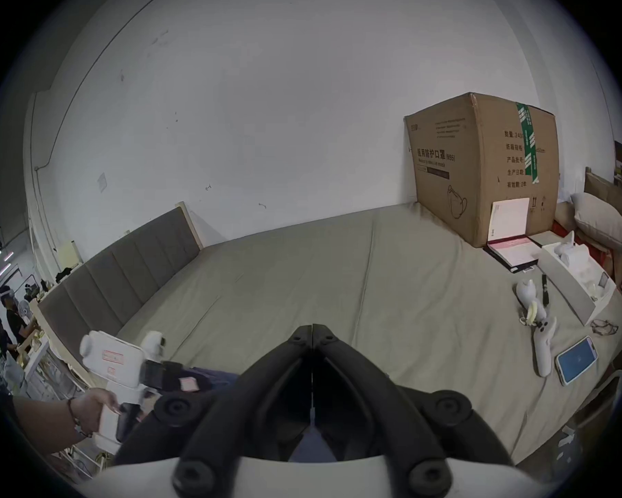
The distance from the camera to the spot at (368, 178) is 40 inches.
The distance of the spot at (368, 178) from the spot at (461, 126) is about 25 inches.
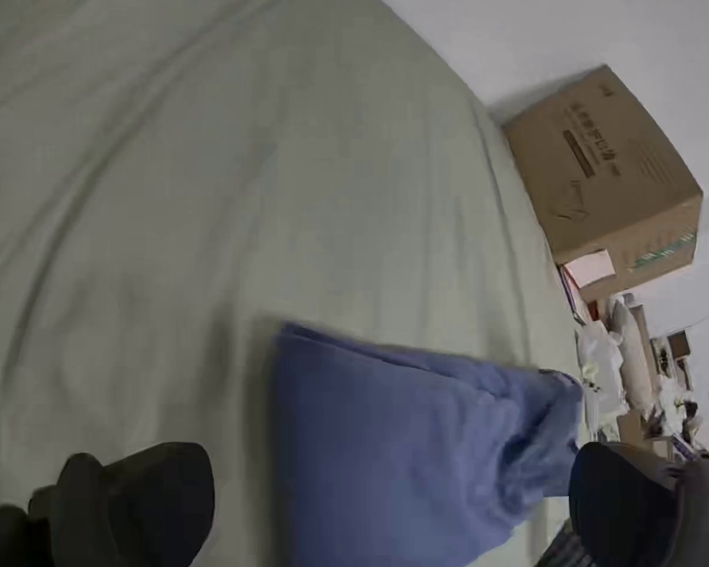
The distance from the camera to the spot at (565, 161) is 35 inches.
The distance of the spot at (676, 158) from the spot at (565, 161) is about 14 inches.
